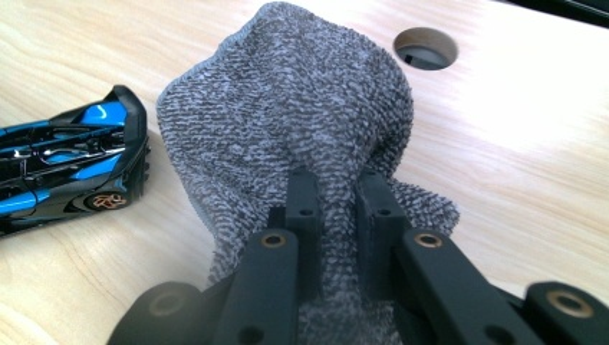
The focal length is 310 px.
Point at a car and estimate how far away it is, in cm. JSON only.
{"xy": [65, 166], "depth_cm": 17.1}
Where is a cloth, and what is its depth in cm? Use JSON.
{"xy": [287, 108], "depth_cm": 10.1}
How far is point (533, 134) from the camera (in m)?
0.205
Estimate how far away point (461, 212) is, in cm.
18.1
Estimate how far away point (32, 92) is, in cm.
24.0
